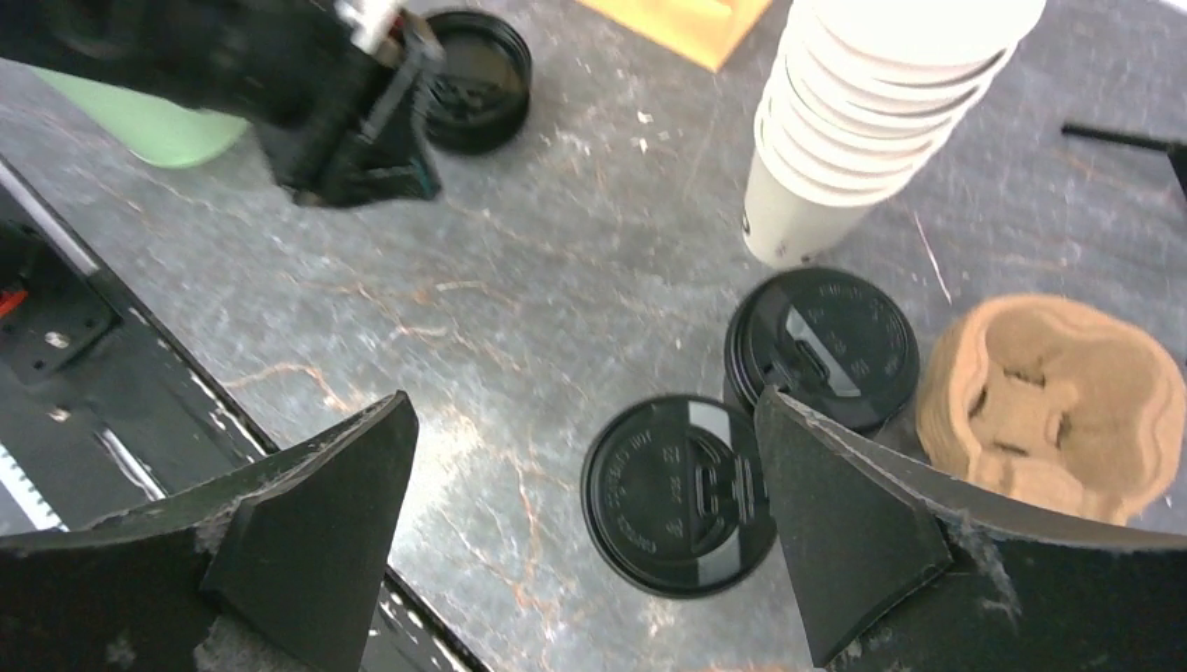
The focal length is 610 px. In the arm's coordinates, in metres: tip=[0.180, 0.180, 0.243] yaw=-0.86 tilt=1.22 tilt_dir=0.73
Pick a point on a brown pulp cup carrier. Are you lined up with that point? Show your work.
Brown pulp cup carrier: pixel (1050, 406)
Going straight down, the gripper lands at: (598, 468)
Error right in the image ≈ 0.254 m
Error up in the image ≈ 0.042 m
Image right, in the arm's axes = (cos(yaw), sin(yaw)) = (cos(-0.86), sin(-0.86)) = (0.652, -0.758)
Image up, in the arm's axes = (-sin(yaw), cos(yaw)) = (0.758, 0.652)
Move = error right · image right + error up · image up = 0.254 · (0.652, -0.758) + 0.042 · (0.758, 0.652) = (0.197, -0.165) m
New position = tip + move = (0.180, 0.180) + (0.197, -0.165) = (0.377, 0.015) m
Length of the move = √(0.197² + (-0.165)²) = 0.257 m
Lined up (within 0.02 m)? 0.257 ≥ 0.02, so no
